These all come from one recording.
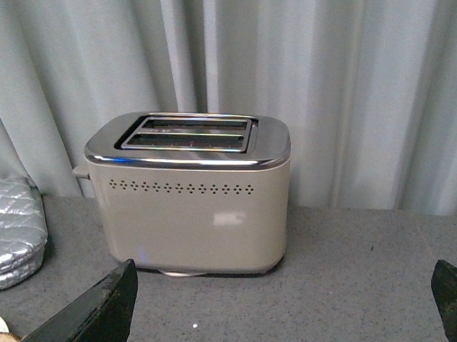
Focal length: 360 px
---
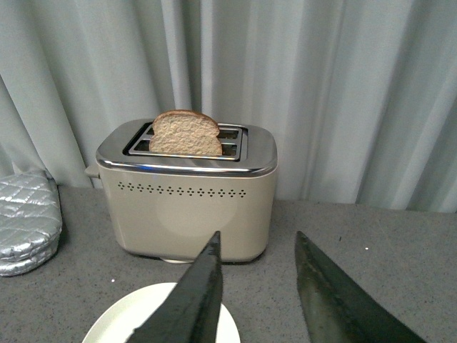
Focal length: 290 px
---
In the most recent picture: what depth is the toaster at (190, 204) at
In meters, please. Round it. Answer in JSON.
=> {"result_m": 0.38}
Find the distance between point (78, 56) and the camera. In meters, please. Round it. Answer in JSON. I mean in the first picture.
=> {"result_m": 0.58}
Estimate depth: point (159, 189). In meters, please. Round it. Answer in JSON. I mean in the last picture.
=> {"result_m": 0.37}
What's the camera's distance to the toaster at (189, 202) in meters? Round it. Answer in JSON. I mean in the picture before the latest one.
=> {"result_m": 0.42}
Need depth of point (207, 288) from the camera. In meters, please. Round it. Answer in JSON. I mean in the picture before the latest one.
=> {"result_m": 0.47}
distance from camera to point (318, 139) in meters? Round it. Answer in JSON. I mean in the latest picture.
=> {"result_m": 0.58}
